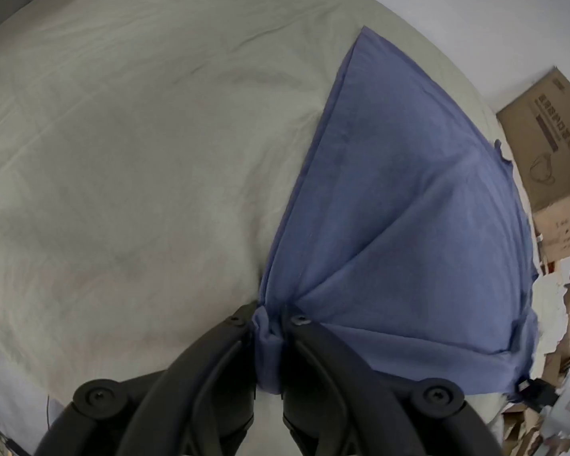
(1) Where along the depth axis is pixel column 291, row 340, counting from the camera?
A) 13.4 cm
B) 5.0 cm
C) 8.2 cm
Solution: C
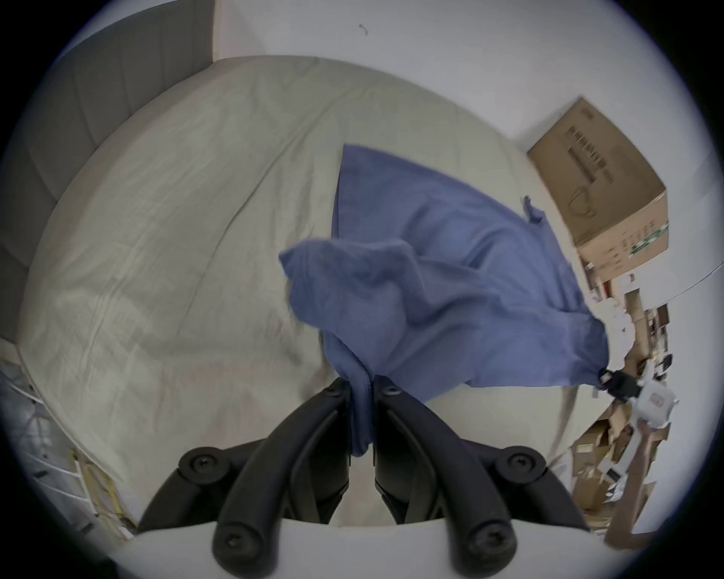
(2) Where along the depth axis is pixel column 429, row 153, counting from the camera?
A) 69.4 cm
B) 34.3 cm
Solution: B
